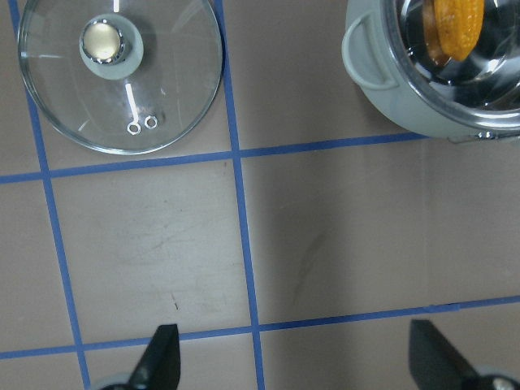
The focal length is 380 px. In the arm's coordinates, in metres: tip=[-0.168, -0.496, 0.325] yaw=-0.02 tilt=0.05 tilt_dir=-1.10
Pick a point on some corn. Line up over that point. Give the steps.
Corn: pixel (455, 33)
Spot straight below the gripper: (266, 203)
Offset right in the picture: about 0.190 m
Offset up in the picture: about 0.186 m
Picture right, in the arm's axes = (cos(yaw), sin(yaw)) = (cos(-0.02), sin(-0.02)) = (1.000, -0.020)
Picture up, in the arm's axes = (-sin(yaw), cos(yaw)) = (0.020, 1.000)
Move = offset right * picture right + offset up * picture up = 0.190 * (1.000, -0.020) + 0.186 * (0.020, 1.000) = (0.194, 0.182) m
New position = tip + move = (-0.168, -0.496) + (0.194, 0.182) = (0.026, -0.314) m
Distance to move = sqrt(0.194^2 + 0.182^2) = 0.266 m
Lined up before the move (within 0.02 m)? 0.266 >= 0.02, so no
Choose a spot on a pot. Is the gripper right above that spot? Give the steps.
Pot: pixel (382, 97)
Spot straight below the gripper: (266, 203)
Offset right in the picture: about 0.115 m
Offset up in the picture: about 0.121 m
Picture right, in the arm's axes = (cos(yaw), sin(yaw)) = (cos(-0.02), sin(-0.02)) = (1.000, -0.020)
Picture up, in the arm's axes = (-sin(yaw), cos(yaw)) = (0.020, 1.000)
Move = offset right * picture right + offset up * picture up = 0.115 * (1.000, -0.020) + 0.121 * (0.020, 1.000) = (0.117, 0.119) m
New position = tip + move = (-0.168, -0.496) + (0.117, 0.119) = (-0.051, -0.377) m
Distance to move = sqrt(0.117^2 + 0.119^2) = 0.167 m
Lined up (within 0.02 m)? 0.167 >= 0.02, so no
